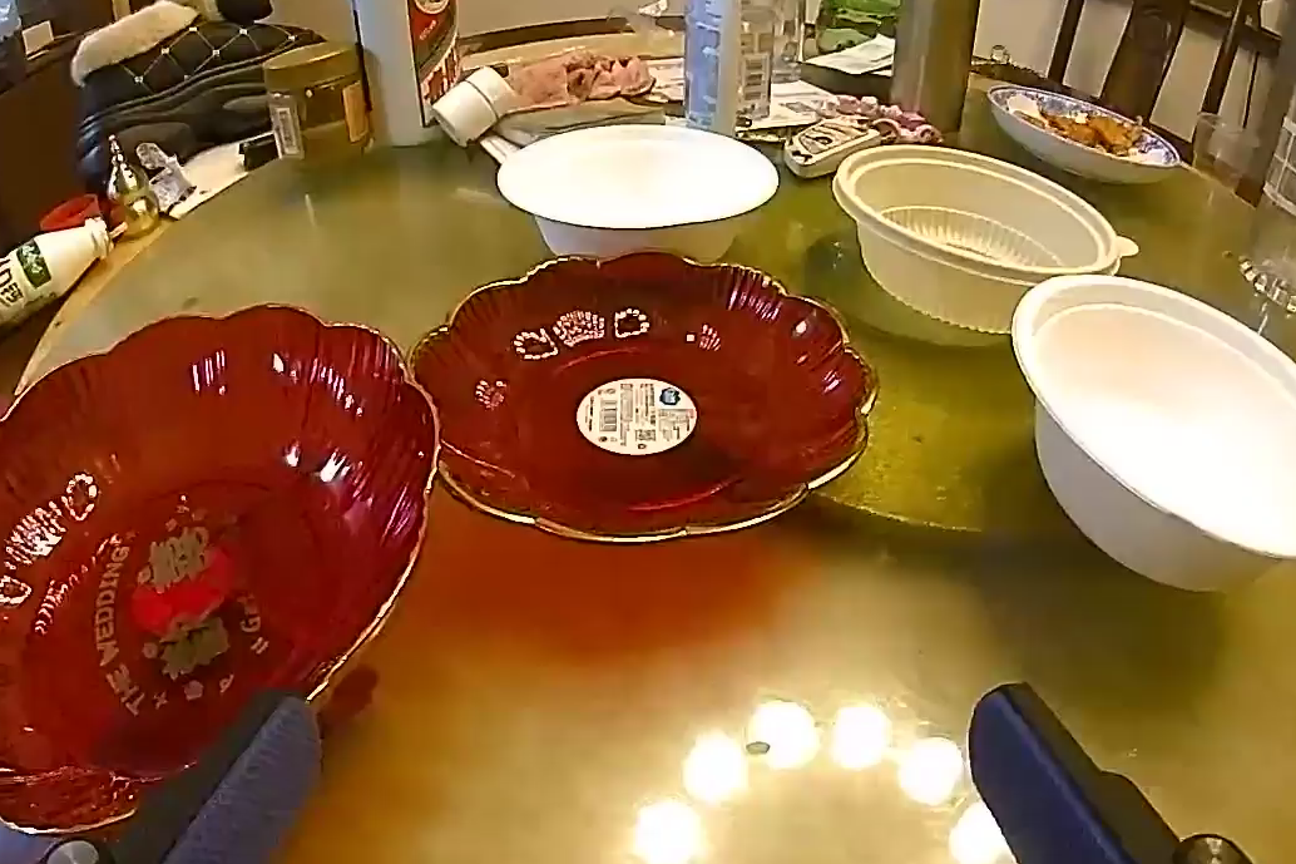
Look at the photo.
How far is the white label at (628, 416) located from the large white foam bowl at (1192, 450)?
about 24 cm
How wide is the white label at (628, 416) from the gripper's point of view?
about 4 cm
Where along the depth axis is the large white foam bowl at (1192, 450), counting from the camera?
about 26 cm
